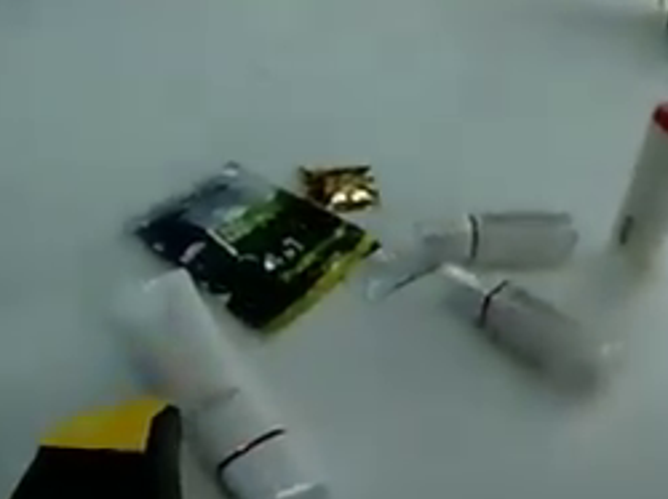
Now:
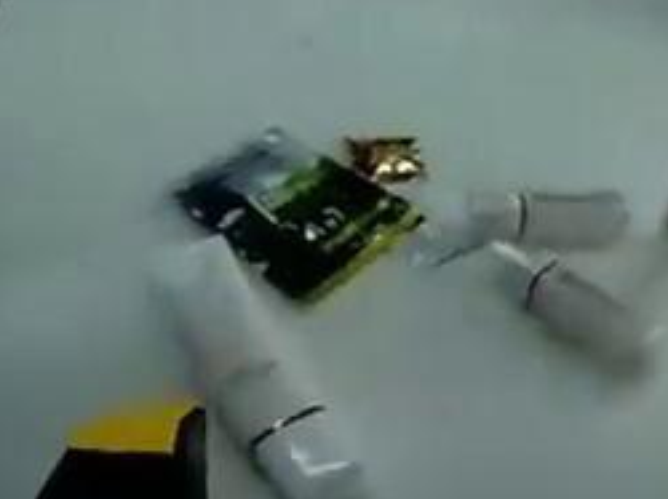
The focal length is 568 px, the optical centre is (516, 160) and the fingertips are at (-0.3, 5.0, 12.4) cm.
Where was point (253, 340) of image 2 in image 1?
[217, 369]
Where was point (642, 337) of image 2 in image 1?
[595, 352]
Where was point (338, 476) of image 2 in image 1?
[305, 498]
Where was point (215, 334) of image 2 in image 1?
[179, 365]
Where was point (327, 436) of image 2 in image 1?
[292, 458]
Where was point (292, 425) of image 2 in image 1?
[258, 447]
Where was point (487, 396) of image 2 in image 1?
[446, 414]
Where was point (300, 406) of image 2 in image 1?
[264, 429]
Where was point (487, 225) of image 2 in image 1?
[440, 248]
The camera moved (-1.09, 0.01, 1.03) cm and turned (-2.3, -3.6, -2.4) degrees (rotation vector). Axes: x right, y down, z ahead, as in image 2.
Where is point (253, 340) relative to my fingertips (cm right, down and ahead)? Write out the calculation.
Same point in image 1: (217, 369)
Lens distortion: too large to triangulate
Estimated depth ≈ 25.5 cm
Right of the camera ≈ -13.3 cm
Down from the camera ≈ 9.1 cm
From the fingertips = (right, down, depth) - fingertips = (-13.3, 9.1, 25.5) - (-0.3, 5.0, 12.4) = (-13.0, 4.1, 13.1) cm
If I closed now, would that point be between the fingertips? no
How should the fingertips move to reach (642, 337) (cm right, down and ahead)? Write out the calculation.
Same point in image 1: (595, 352)
Lens distortion: too large to triangulate
Estimated depth ≈ 31.3 cm
Right of the camera ≈ 7.3 cm
Down from the camera ≈ 10.3 cm
From the fingertips = (right, down, depth) - fingertips = (7.3, 10.3, 31.3) - (-0.3, 5.0, 12.4) = (7.6, 5.3, 18.9) cm
If I closed now, would that point be between the fingertips? no
